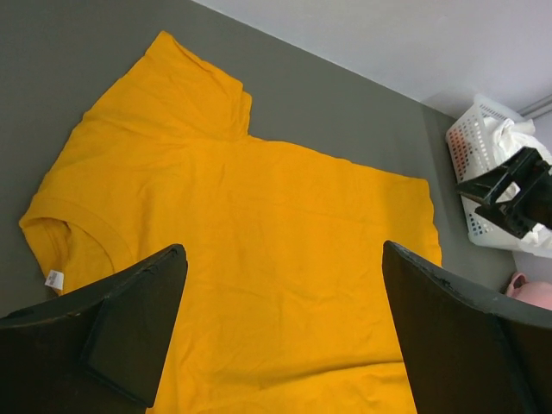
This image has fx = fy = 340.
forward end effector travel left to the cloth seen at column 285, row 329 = 7.1 cm.
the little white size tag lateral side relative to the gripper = Left.
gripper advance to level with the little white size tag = 5.5 cm.
